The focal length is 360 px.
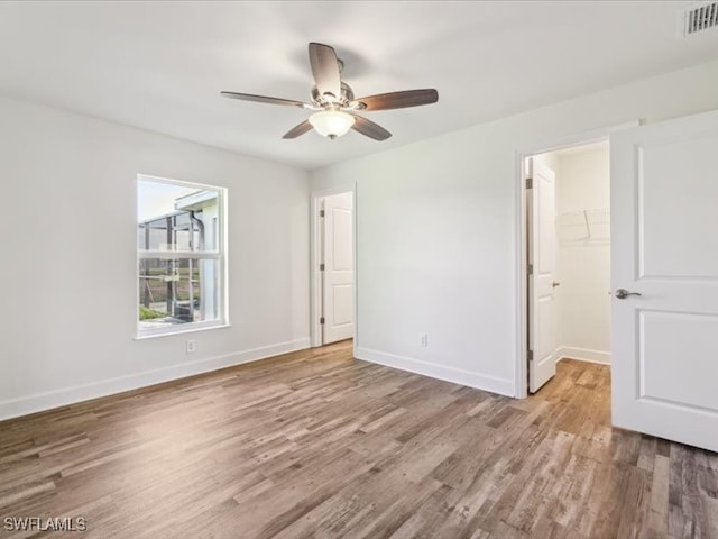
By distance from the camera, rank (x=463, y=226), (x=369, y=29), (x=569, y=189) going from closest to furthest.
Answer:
1. (x=369, y=29)
2. (x=463, y=226)
3. (x=569, y=189)

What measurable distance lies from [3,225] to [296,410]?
2620 millimetres

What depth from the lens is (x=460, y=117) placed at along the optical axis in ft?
10.1

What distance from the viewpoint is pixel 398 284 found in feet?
12.9

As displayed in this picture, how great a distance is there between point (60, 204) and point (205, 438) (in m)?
2.25

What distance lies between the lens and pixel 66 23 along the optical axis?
6.11 ft

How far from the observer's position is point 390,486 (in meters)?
1.87

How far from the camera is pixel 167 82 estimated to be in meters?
2.47

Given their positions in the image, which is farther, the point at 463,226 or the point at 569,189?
the point at 569,189

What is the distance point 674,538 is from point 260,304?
3867mm

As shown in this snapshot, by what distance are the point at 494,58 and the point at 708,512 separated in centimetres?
262

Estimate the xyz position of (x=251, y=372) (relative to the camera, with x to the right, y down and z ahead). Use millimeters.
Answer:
(-1149, 1101, 3816)

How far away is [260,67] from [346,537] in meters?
2.62

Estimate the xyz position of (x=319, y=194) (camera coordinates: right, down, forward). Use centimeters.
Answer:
(-53, -100, 476)

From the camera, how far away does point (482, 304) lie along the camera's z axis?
327 centimetres

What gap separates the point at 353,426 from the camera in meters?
2.55

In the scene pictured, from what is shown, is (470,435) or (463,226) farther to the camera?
(463,226)

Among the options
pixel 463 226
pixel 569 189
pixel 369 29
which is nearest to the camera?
pixel 369 29

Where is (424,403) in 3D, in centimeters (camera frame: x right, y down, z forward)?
(54, 111, 295)

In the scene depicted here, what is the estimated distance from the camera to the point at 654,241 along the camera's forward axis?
2.29m

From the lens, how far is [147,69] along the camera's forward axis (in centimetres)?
230

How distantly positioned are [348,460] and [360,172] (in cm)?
314

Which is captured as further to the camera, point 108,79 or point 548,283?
point 548,283
